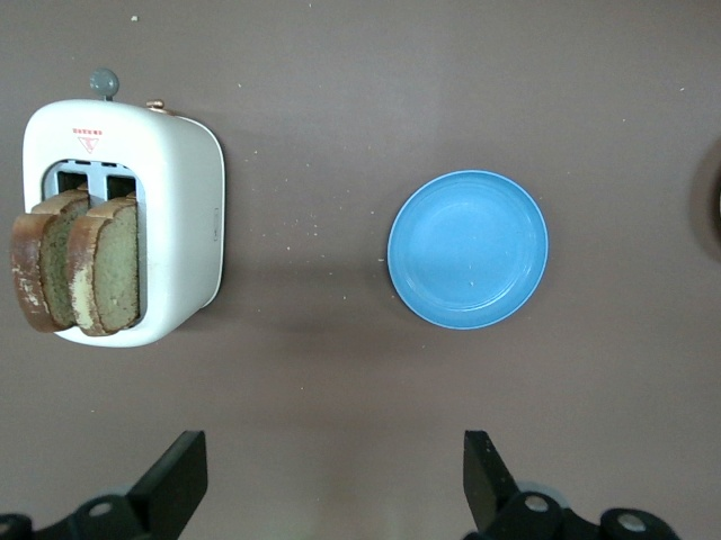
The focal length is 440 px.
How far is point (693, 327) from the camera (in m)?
0.59
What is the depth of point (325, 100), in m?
0.51
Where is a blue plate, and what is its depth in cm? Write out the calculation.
Pixel: (469, 235)
Endpoints: (388, 250), (546, 250)
Span in pixels = 546 - 388 = 158 px
True span ≈ 19.7 cm
Distance = focal length · true span / span in pixels = 440 · 19.7 / 158 = 54.9 cm
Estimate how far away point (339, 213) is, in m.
0.54
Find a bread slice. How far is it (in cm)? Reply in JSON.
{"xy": [38, 244], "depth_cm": 31.4}
